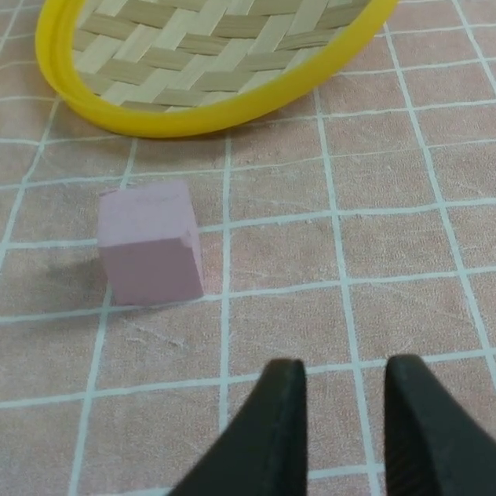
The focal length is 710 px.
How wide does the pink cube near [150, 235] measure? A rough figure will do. I'd estimate 4 centimetres.
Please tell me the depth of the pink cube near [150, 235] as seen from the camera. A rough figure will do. 26 centimetres or so.
